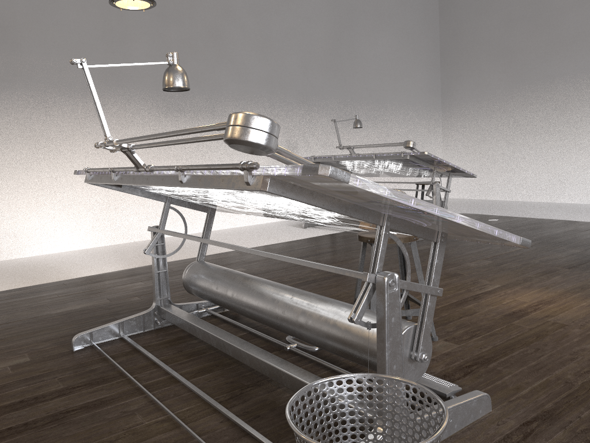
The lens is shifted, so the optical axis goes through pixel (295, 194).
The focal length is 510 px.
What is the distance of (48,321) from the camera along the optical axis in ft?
10.2

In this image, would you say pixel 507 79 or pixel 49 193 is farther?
pixel 507 79

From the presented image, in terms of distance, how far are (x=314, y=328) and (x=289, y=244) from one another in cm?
347

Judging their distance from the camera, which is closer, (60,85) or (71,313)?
(71,313)

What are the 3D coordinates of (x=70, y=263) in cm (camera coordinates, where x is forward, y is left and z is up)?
(494, 218, -67)

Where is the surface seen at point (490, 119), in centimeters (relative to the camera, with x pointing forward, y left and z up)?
(885, -339, 131)

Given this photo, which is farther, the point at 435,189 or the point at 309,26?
the point at 309,26

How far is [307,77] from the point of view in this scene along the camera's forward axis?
7.68m

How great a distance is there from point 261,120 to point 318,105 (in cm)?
686

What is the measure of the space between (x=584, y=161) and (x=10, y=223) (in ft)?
25.4

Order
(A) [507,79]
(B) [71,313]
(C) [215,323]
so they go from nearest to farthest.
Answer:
1. (C) [215,323]
2. (B) [71,313]
3. (A) [507,79]

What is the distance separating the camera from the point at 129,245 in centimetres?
589

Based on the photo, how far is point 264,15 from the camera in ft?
23.5

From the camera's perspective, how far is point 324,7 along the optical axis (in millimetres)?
7828

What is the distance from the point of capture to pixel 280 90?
24.2 ft

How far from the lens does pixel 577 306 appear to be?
2.92 meters

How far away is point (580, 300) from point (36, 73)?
17.8ft

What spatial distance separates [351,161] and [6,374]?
4490mm

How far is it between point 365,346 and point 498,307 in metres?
1.57

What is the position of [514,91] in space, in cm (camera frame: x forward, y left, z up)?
(847, -365, 171)

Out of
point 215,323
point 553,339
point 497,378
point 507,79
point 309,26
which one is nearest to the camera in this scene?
point 497,378

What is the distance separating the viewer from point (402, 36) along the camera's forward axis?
8.92 metres

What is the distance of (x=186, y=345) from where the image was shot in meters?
2.59
